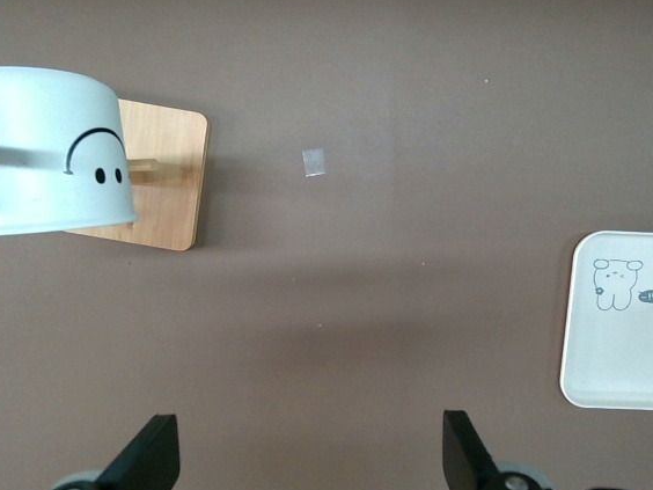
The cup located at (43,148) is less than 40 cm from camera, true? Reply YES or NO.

YES.

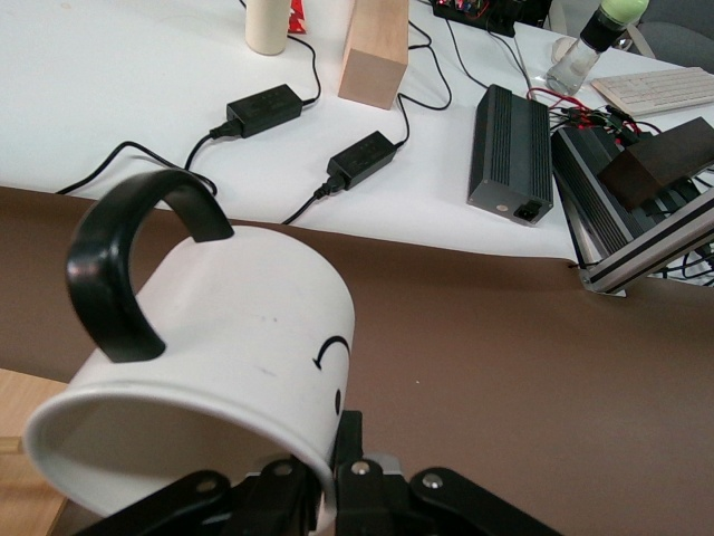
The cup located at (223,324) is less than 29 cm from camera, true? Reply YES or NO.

YES.

